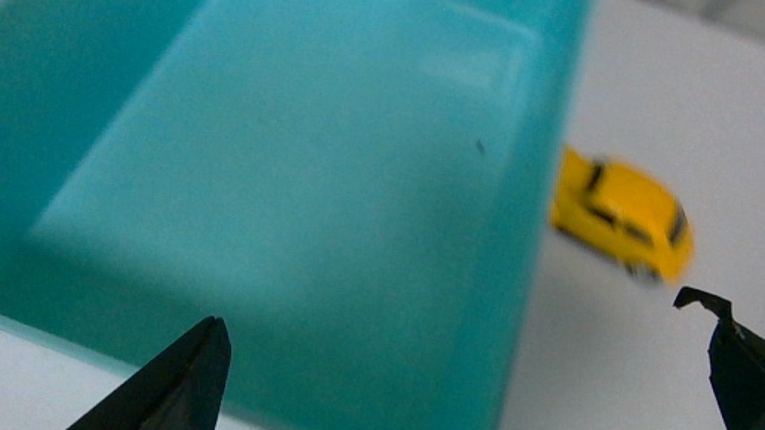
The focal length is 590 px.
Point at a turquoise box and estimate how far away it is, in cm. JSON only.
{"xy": [286, 129], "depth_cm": 36.0}
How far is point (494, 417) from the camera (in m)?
0.181
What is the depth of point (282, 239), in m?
0.320
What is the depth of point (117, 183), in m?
0.320
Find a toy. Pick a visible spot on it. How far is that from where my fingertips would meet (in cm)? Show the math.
Where the fingertips would meet: at (454, 321), depth ≈ 10.2 cm
Toy: at (621, 215), depth ≈ 31.1 cm
Ahead = object depth - fingertip depth = 31.1 - 10.2 = 20.9 cm
Right of the fingertips ≈ 10.6 cm
Down from the fingertips ≈ -1.1 cm
Distance = sqrt(ahead^2 + right^2 + down^2) = sqrt(20.9^2 + 10.6^2 + (-1.1)^2) = 23.5 cm
